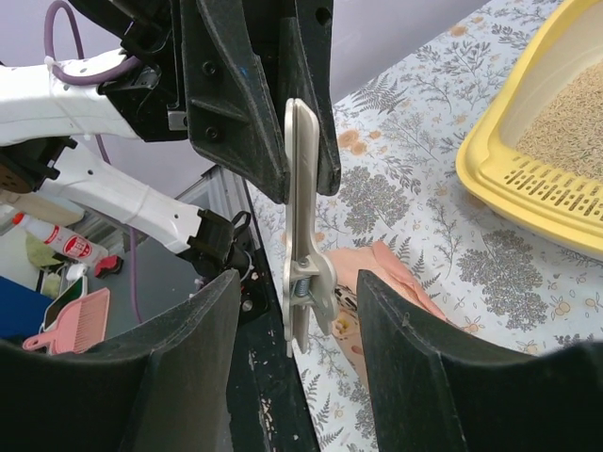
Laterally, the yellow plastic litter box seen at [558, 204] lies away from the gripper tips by 0.26 meters to the right.
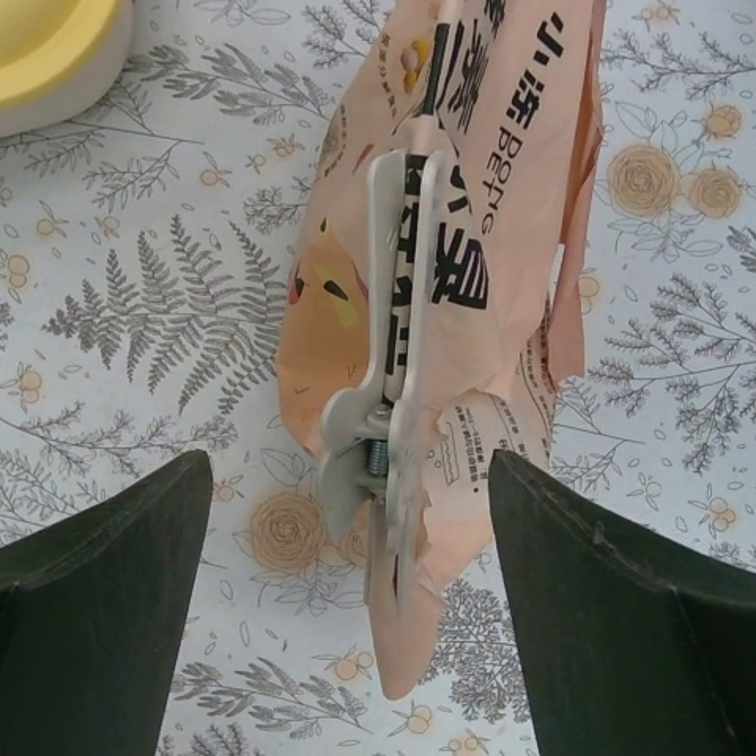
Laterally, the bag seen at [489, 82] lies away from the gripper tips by 0.04 meters to the right.
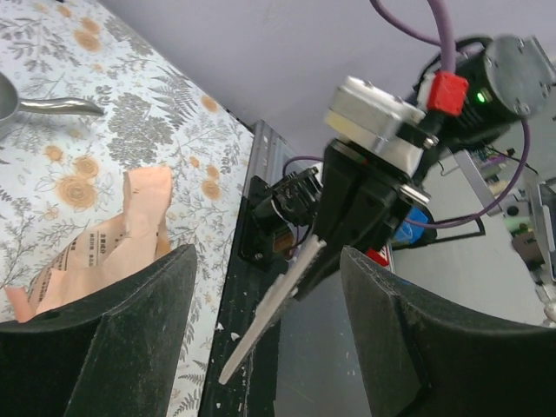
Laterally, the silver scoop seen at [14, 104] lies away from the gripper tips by 0.28 meters to the left.
